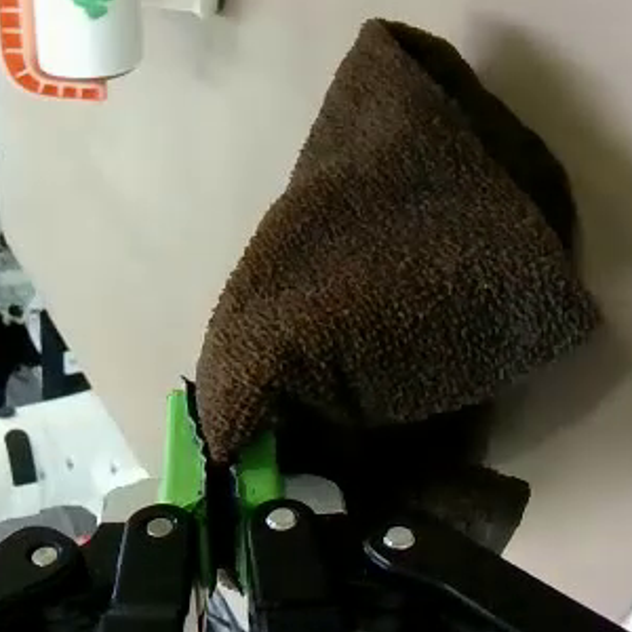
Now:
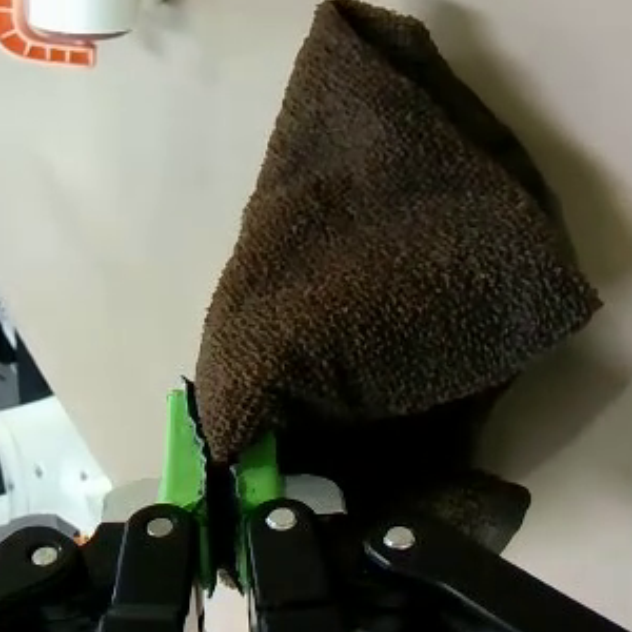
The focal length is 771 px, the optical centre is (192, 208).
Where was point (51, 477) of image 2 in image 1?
[82, 468]
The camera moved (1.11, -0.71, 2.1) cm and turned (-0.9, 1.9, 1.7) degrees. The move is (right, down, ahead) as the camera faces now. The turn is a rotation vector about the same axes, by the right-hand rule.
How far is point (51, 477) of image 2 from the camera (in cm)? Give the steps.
Same point in image 1: (82, 468)
Lens distortion: too large to triangulate
Depth by eye: about 70.5 cm
